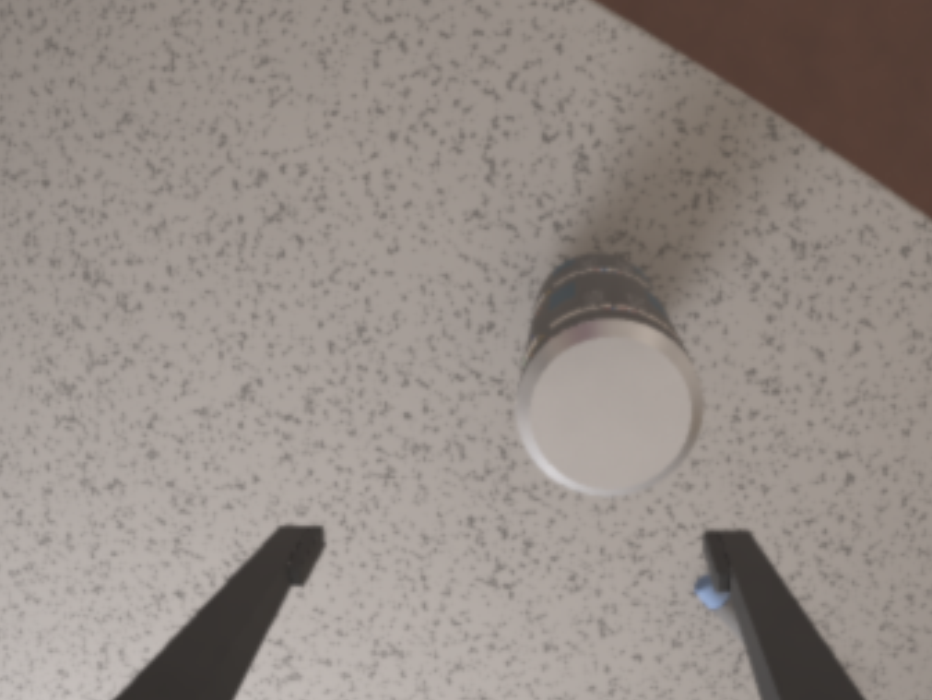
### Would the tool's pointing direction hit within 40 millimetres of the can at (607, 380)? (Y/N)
Y

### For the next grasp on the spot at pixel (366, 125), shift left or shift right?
I'm going with left.

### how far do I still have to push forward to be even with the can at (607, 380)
Approximately 101 millimetres.

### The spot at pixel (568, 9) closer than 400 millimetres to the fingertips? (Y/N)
Y

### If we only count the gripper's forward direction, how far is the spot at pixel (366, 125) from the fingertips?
It's 236 millimetres.

